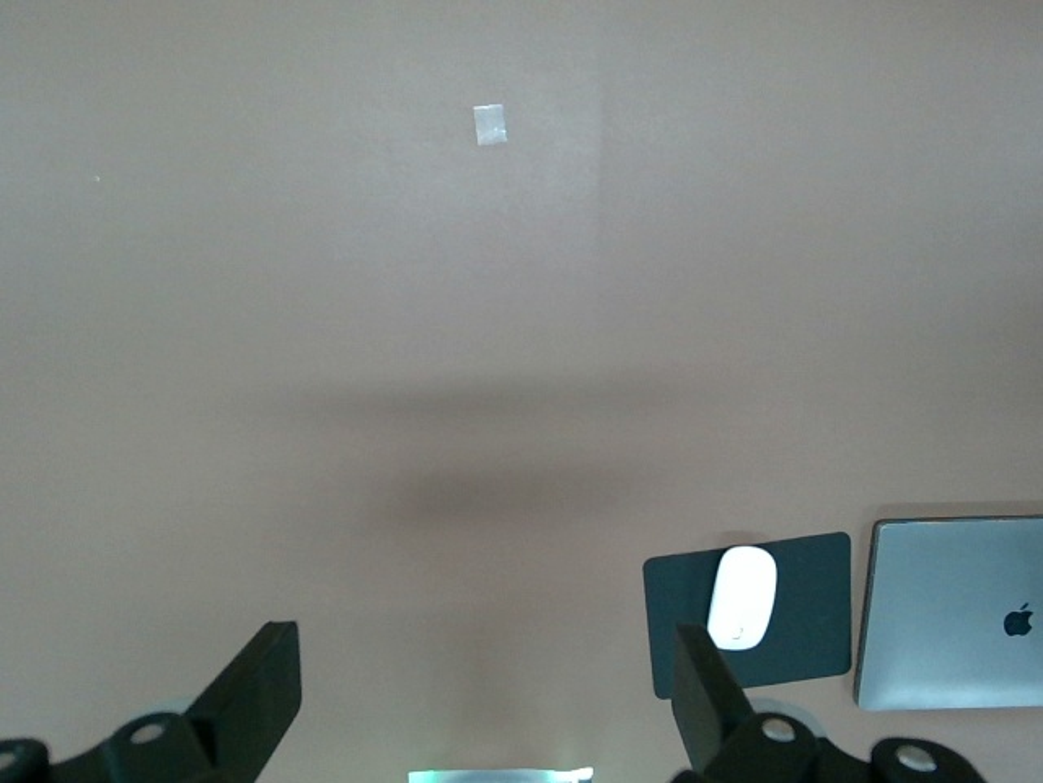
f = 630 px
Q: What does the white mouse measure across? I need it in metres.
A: 0.061m
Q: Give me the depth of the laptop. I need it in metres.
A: 0.624m
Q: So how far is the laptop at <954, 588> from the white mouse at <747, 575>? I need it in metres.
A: 0.215m
